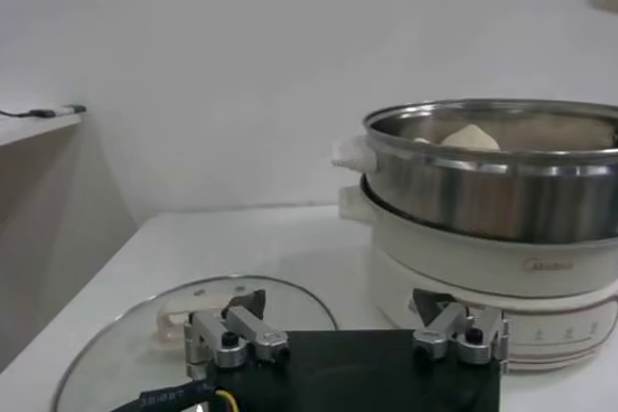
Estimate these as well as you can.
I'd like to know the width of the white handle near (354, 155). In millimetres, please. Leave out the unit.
45
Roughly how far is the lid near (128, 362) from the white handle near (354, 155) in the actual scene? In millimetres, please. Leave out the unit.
322
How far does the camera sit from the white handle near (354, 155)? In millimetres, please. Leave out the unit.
376
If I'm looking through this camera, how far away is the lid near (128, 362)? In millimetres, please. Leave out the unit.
386
